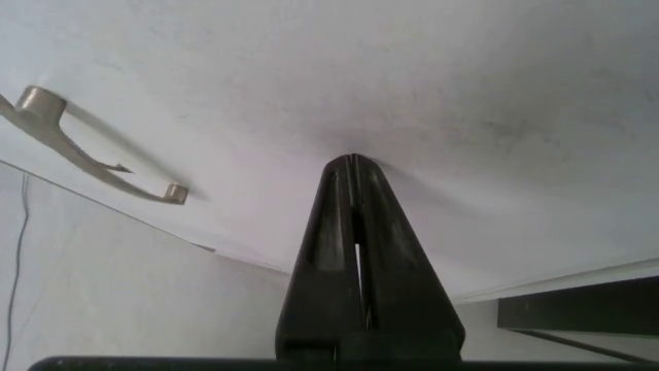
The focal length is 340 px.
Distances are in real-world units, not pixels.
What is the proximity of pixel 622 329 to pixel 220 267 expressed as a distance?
820 mm

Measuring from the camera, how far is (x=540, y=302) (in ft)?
1.99

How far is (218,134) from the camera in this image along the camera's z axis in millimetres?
172

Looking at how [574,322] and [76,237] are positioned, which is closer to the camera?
[574,322]

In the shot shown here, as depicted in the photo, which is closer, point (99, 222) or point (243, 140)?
point (243, 140)

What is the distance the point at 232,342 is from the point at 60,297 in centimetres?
52.8

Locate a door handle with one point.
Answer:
(95, 168)

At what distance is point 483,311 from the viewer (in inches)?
31.09

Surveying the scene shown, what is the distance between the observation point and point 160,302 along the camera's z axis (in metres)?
0.89

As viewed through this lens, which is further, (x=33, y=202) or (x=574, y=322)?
(x=33, y=202)

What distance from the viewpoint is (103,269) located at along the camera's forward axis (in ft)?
3.08

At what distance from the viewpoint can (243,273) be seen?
2.936 feet

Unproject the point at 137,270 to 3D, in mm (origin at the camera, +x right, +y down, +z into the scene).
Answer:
(-522, 243, 923)

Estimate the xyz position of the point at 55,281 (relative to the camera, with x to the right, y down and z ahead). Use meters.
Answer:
(-0.778, 0.285, 0.957)

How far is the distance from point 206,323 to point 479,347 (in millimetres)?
680

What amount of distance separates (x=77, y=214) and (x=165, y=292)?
15.48 inches

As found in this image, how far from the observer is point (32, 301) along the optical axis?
3.153ft

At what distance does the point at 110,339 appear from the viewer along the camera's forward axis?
90.1 cm
